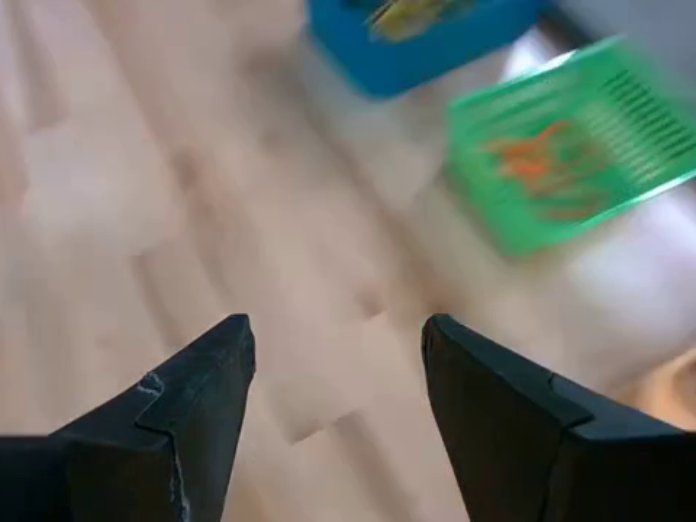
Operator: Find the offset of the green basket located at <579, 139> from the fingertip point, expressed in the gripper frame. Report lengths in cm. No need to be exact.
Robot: About 20 centimeters to the right, 1 centimeter up and 27 centimeters forward.
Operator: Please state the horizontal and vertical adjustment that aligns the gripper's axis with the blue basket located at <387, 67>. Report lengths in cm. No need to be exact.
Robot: The alignment correction needed for the blue basket located at <387, 67> in the end effector's frame is 5 centimeters to the right and 6 centimeters up.
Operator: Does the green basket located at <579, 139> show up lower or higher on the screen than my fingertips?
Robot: In the photo, the green basket located at <579, 139> appears higher than the fingertips.
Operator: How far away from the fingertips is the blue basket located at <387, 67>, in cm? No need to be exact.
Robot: My estimate: 28 centimeters.
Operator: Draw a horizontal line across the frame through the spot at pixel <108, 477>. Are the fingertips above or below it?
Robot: The fingertips appear above the spot at pixel <108, 477> in the frame.
